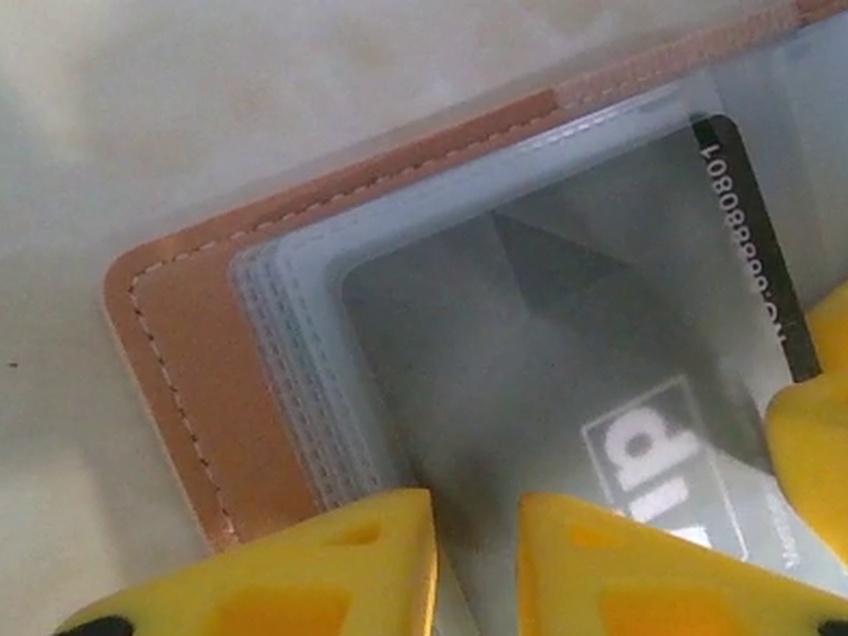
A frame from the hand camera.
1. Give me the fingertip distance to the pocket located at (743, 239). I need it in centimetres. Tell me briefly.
Something like 5.0 cm.
